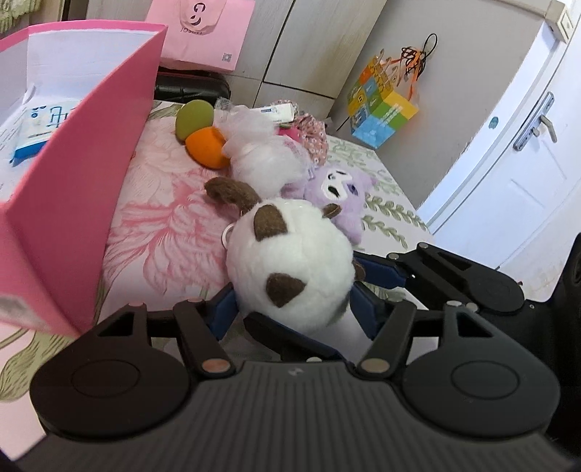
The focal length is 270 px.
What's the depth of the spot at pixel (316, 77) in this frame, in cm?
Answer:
98.4 centimeters.
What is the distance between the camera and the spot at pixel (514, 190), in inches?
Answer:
27.6 inches.
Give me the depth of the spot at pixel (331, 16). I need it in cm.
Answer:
77.9 centimeters.
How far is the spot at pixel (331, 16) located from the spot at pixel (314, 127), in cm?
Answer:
80.5 centimeters.
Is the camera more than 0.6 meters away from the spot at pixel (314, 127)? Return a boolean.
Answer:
False
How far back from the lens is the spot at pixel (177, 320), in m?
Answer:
0.082 meters.
